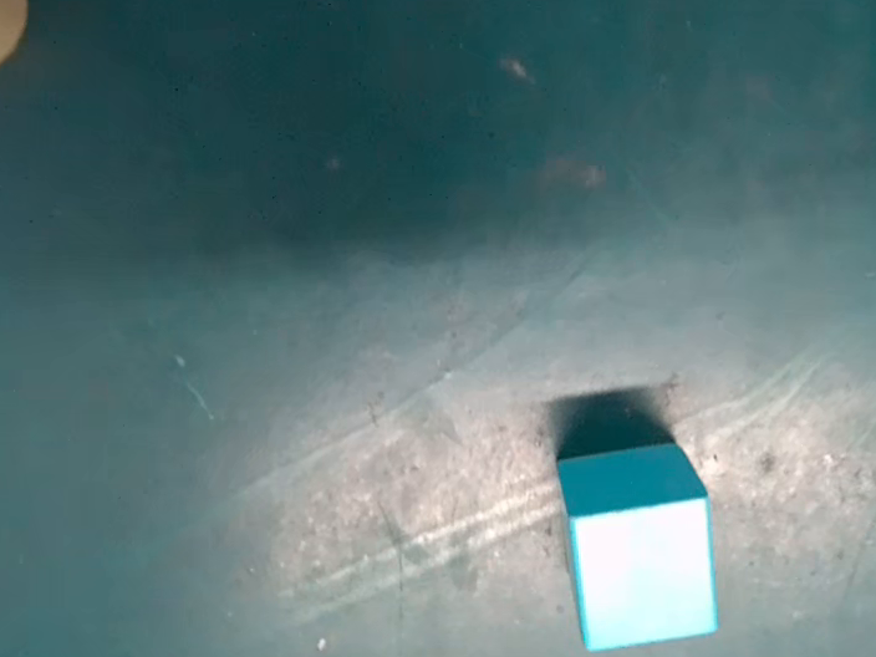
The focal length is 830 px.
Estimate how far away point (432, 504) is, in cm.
19.9
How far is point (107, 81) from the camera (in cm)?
17.1
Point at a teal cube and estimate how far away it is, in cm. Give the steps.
Position in the image: (633, 494)
Edge pixels: (573, 555), (711, 536)
Apparent span = √((711 − 573)² + (555 − 536)²) = 139 px
Actual span ≈ 2.9 cm
Depth = focal length × actual span / apparent span = 830 × 2.9 / 139 = 17.3 cm
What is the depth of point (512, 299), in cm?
18.8
